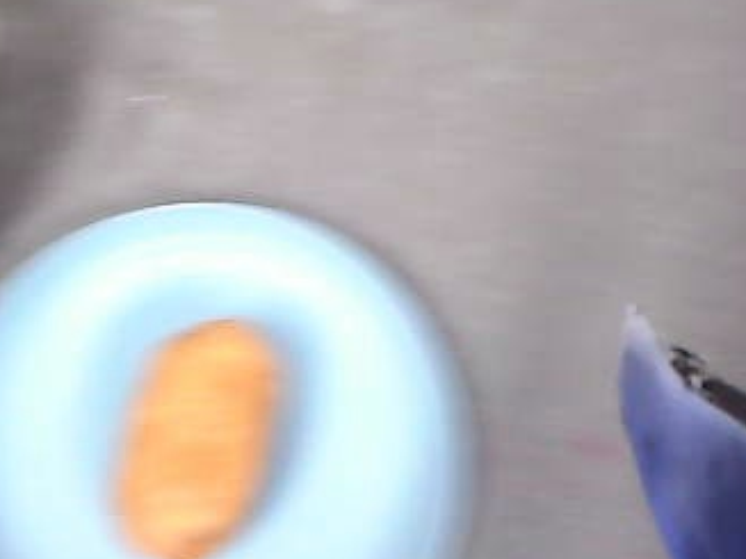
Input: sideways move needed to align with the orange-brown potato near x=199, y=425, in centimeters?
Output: For the orange-brown potato near x=199, y=425: 2.5 cm to the left.
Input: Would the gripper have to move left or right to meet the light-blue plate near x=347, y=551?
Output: Right, that's it.
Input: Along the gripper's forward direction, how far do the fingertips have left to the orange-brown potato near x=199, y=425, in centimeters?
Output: Estimated 18.8 cm.
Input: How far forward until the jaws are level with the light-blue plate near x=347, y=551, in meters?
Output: 0.196 m ahead.
